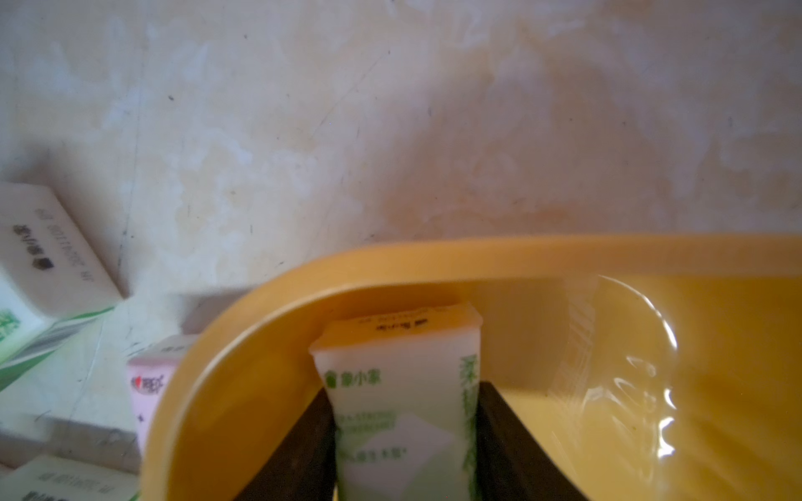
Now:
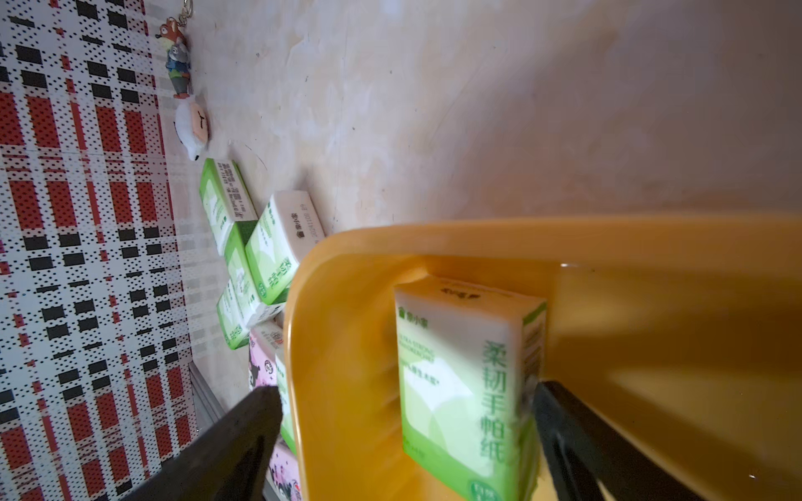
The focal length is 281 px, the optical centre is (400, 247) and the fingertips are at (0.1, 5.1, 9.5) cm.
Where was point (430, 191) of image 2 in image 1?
[312, 196]
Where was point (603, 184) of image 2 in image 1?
[486, 198]
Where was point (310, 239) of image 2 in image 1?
[68, 270]
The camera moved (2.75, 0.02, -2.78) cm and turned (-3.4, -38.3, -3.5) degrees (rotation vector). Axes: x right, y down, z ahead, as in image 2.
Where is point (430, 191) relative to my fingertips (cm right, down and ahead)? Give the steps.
Same point in image 1: (312, 196)
Lens distortion: small
Corrected for the turn = (312, 196) rotated by (3.4, 38.3, 3.5) degrees = (512, 177)
Disparity in x = 512 - 430 = 82 px
Pixels from centre = 512 - 400 = 112 px
Depth = (focal length * move right - pixels from centre * move ahead) / disparity = (281 * 2.75 - 112 * (-2.78)) / 82 = (772.75 - (-311.36)) / 82 = 1084.11 / 82 = 13.2 cm
Right of the camera = (x - centre x) * depth / focal length = (430 - 400) * 13.2 / 281 = 1.4 cm
Down from the camera = (y - centre y) * depth / focal length = (191 - 247) * 13.2 / 281 = -2.6 cm
Offset = (right, down, depth) - fingertips = (1.4, -2.6, 13.2) - (0.1, 5.1, 9.5) = (1.3, -7.7, 3.7) cm
Would the fingertips close on that exact spot? no
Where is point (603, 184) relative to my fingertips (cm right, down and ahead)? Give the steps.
Same point in image 1: (486, 198)
Lens distortion: small
Corrected for the turn = (486, 198) rotated by (3.4, 38.3, 3.5) degrees = (819, 157)
Disparity in x = 819 - 603 = 216 px
Pixels from centre = 819 - 400 = 419 px
Depth = (focal length * move right - pixels from centre * move ahead) / disparity = (281 * 2.75 - 419 * (-2.78)) / 216 = (772.75 - (-1164.82)) / 216 = 1937.57 / 216 = 9.0 cm
Right of the camera = (x - centre x) * depth / focal length = (603 - 400) * 9.0 / 281 = 6.5 cm
Down from the camera = (y - centre y) * depth / focal length = (184 - 247) * 9.0 / 281 = -2.0 cm
Offset = (right, down, depth) - fingertips = (6.5, -2.0, 9.0) - (0.1, 5.1, 9.5) = (6.4, -7.1, -0.5) cm
Would the fingertips close on that exact spot? no
